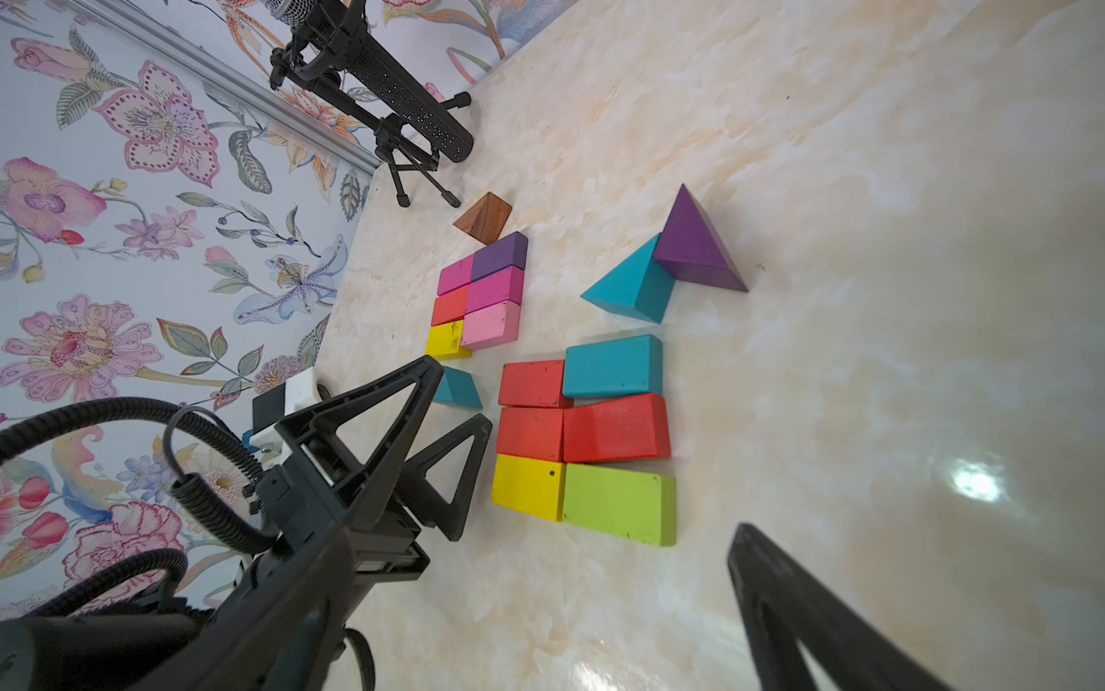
Query: Quick check: width of the teal brick located at 612,368? I need it in millimeters.
Result: 29 millimeters.
Query: Figure out the length of the rectangle located at 619,502. I need it in millimeters.
Result: 61 millimeters.
Query: How long is the teal brick located at 612,368 please? I need it in millimeters.
Result: 60 millimeters.
Query: Of the purple triangle located at 692,255 and the teal brick located at 612,368, which sits deeper in the scene?
Result: The teal brick.
Query: Please estimate how far the purple triangle located at 692,255 lies from the rectangle located at 619,502. I need it in millimeters.
Result: 121 millimeters.
